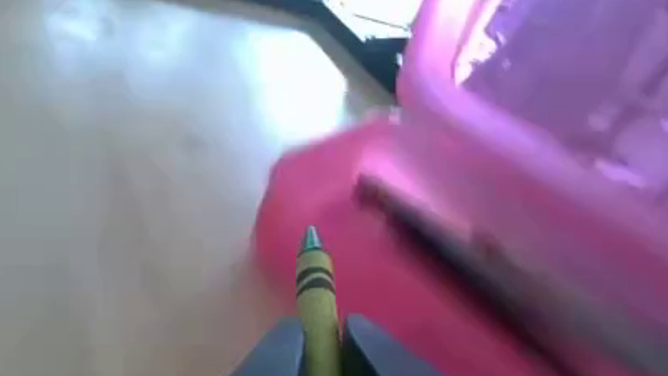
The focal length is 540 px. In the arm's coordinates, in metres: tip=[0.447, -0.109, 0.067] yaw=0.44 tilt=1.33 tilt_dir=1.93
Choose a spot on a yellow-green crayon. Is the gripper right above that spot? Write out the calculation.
Yellow-green crayon: at (318, 360)
Where the gripper would land: (318, 339)
Offset right in the image ≈ -0.004 m
Offset up in the image ≈ -0.014 m
Image right, in the arm's axes = (cos(yaw), sin(yaw)) = (cos(0.44), sin(0.44)) = (0.905, 0.426)
Image up, in the arm's axes = (-sin(yaw), cos(yaw)) = (-0.426, 0.905)
Move = offset right × image right + offset up × image up = -0.004 × (0.905, 0.426) + (-0.014) × (-0.426, 0.905) = (0.002, -0.014) m
Target = tip + move = (0.447, -0.109) + (0.002, -0.014) = (0.449, -0.123) m
Length of the move = √(0.002² + (-0.014)²) = 0.014 m
Lined up (within 0.02 m)? 0.014 < 0.02, so yes
